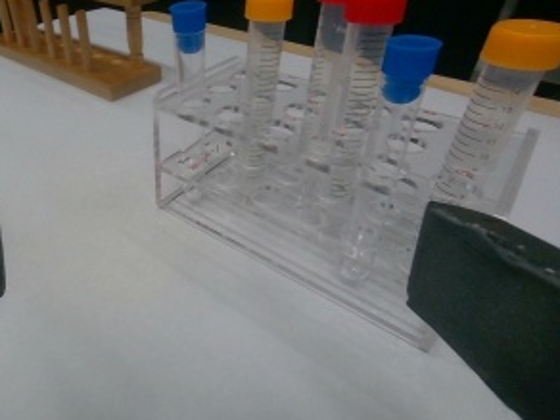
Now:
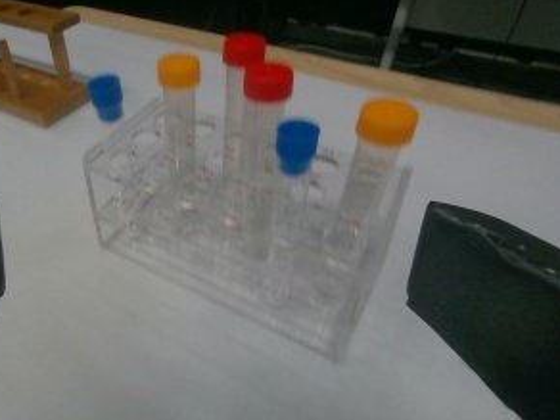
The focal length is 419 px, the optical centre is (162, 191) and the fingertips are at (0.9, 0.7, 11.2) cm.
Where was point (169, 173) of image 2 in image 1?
[245, 118]
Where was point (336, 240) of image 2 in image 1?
[443, 191]
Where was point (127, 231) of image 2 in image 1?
[188, 193]
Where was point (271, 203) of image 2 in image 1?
[362, 151]
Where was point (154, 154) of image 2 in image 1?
[229, 101]
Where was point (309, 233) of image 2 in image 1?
[410, 180]
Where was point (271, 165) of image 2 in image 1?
[369, 99]
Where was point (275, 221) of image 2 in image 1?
[367, 166]
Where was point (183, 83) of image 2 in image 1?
[273, 15]
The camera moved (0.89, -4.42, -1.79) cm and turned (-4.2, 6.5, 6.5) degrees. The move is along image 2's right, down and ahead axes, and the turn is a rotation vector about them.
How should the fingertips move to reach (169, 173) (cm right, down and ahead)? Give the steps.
Match in image 1: (245, 118)
Lens distortion: small
Without the rotation = (245, 118) rotated by (4.2, -6.5, -6.5) degrees = (187, 81)
Parallax in y = 81 - 173 = -92 px
Pixels from centre = 81 - 191 = -110 px
Depth = (focal length * move down - pixels from centre * move ahead) / parallax = (419 * (-4.42) - (-110) * (-1.79)) / (-92) = (-1851.98 - 196.9) / (-92) = -2048.88 / (-92) = 22.3 cm
Right of the camera = (x - centre x) * depth / focal length = (169 - 162) * 22.3 / 419 = 0.4 cm
Down from the camera = (y - centre y) * depth / focal length = (173 - 191) * 22.3 / 419 = -1.0 cm
From the fingertips = (right, down, depth) - fingertips = (0.4, -1.0, 22.3) - (0.9, 0.7, 11.2) = (-0.5, -1.7, 11.1) cm
If I closed now, would that point be between the fingertips? no
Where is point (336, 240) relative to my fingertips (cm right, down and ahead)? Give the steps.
Match in image 1: (443, 191)
Lens distortion: small
Without the rotation = (443, 191) rotated by (4.2, -6.5, -6.5) degrees = (377, 134)
Parallax in y = 134 - 240 = -106 px
Pixels from centre = 134 - 191 = -57 px
Depth = (focal length * move down - pixels from centre * move ahead) / parallax = (419 * (-4.42) - (-57) * (-1.79)) / (-106) = (-1851.98 - 102.03) / (-106) = -1954.01 / (-106) = 18.4 cm
Right of the camera = (x - centre x) * depth / focal length = (336 - 162) * 18.4 / 419 = 7.6 cm
Down from the camera = (y - centre y) * depth / focal length = (240 - 191) * 18.4 / 419 = 2.2 cm
From the fingertips = (right, down, depth) - fingertips = (7.6, 2.2, 18.4) - (0.9, 0.7, 11.2) = (6.7, 1.5, 7.2) cm
If I closed now, would that point be between the fingertips? no
